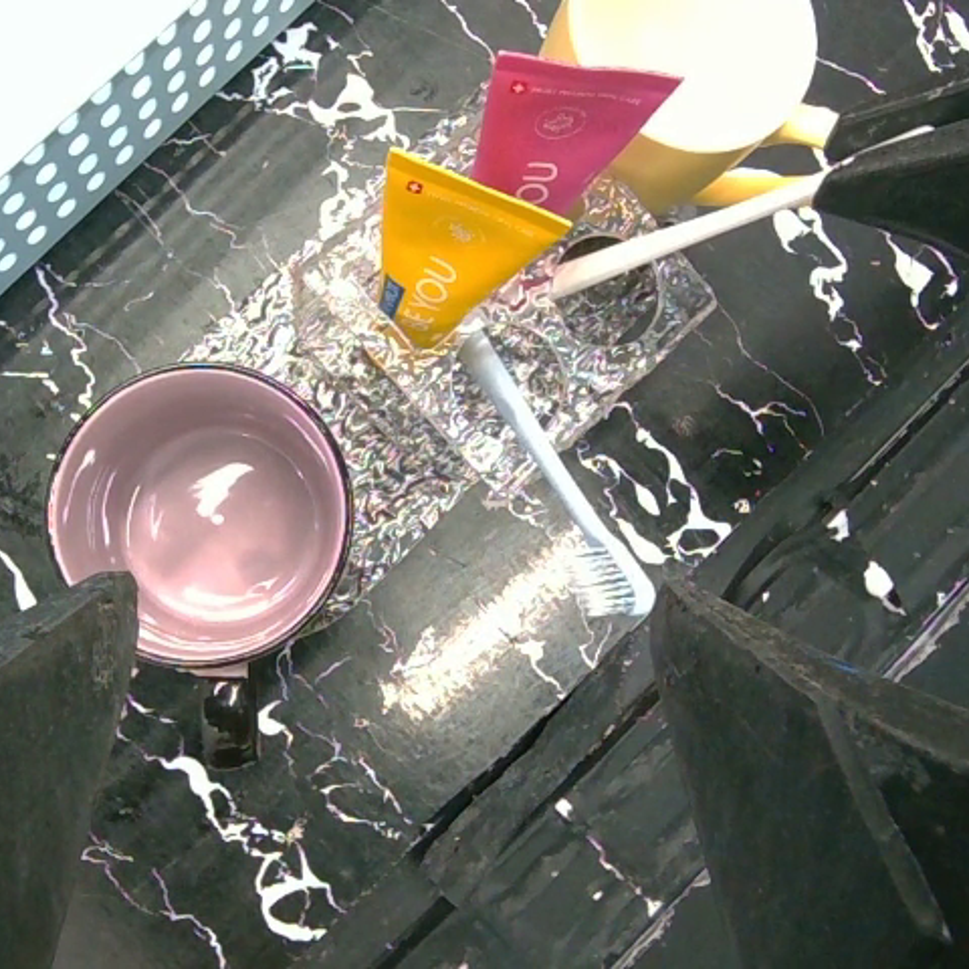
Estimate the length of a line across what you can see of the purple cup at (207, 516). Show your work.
True size ≈ 8.8 cm
Endpoints: (108, 397), (300, 629)
Size in pixels = √((300 - 108)² + (629 - 397)²) = 301 px
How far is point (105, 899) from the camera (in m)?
0.327
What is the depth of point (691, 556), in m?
0.366
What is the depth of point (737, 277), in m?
0.378
